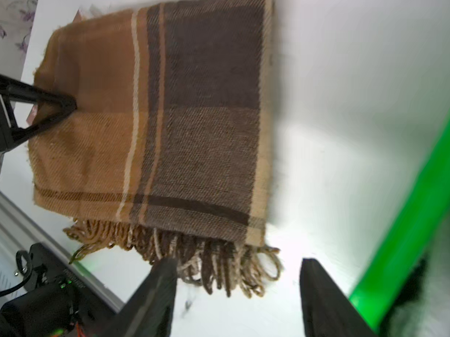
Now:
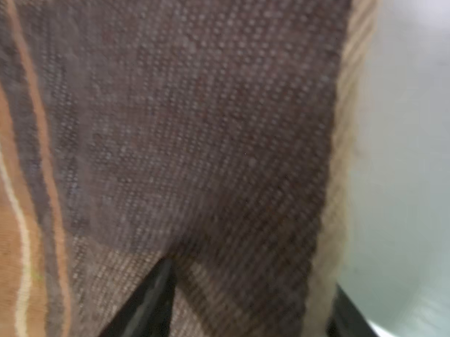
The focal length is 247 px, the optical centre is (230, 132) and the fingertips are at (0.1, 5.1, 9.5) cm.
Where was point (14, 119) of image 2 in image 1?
[150, 63]
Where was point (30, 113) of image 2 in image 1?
[158, 60]
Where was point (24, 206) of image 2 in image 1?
[141, 106]
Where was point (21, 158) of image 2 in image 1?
[149, 80]
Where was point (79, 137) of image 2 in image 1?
[179, 64]
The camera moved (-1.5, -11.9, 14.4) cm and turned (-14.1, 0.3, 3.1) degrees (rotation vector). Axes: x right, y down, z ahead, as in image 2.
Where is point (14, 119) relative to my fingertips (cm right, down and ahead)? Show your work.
Match in image 1: (150, 63)
Lens distortion: small, but non-square pixels can throw off triangulation
Depth by eye: about 9.7 cm
Right of the camera = (x - centre x) * depth / focal length = (14 - 230) * 9.7 / 247 = -8.5 cm
Down from the camera = (y - centre y) * depth / focal length = (119 - 132) * 9.7 / 247 = -0.5 cm
Offset = (right, down, depth) - fingertips = (-8.5, -0.5, 9.7) - (0.1, 5.1, 9.5) = (-8.6, -5.6, 0.2) cm
Between the fingers? no
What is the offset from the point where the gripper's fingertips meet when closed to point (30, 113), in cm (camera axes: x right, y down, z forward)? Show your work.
Match in image 1: (158, 60)
Lens distortion: small, but non-square pixels can throw off triangulation
Depth by eye: about 9.4 cm
Right of the camera = (x - centre x) * depth / focal length = (30 - 230) * 9.4 / 247 = -7.6 cm
Down from the camera = (y - centre y) * depth / focal length = (113 - 132) * 9.4 / 247 = -0.7 cm
Offset = (right, down, depth) - fingertips = (-7.6, -0.7, 9.4) - (0.1, 5.1, 9.5) = (-7.7, -5.8, -0.1) cm
Between the fingers? no
